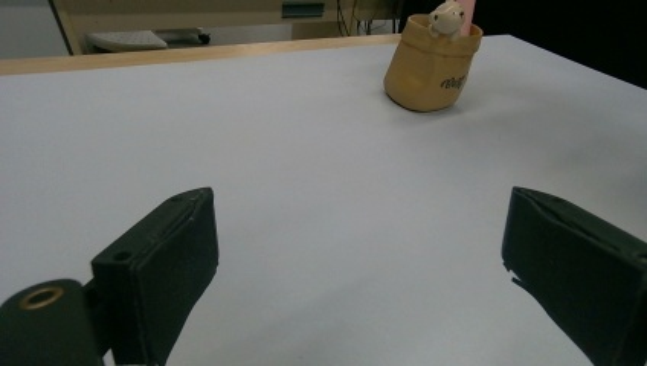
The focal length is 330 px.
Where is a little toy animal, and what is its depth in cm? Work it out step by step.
Location: (441, 19)
Edge pixels: (429, 20), (463, 20)
Apparent span = 463 - 429 = 34 px
Real span ≈ 2.8 cm
Distance = focal length × real span / apparent span = 330 × 2.8 / 34 = 27.2 cm
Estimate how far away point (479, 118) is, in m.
0.35
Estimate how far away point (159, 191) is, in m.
0.21
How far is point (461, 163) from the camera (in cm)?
27.8
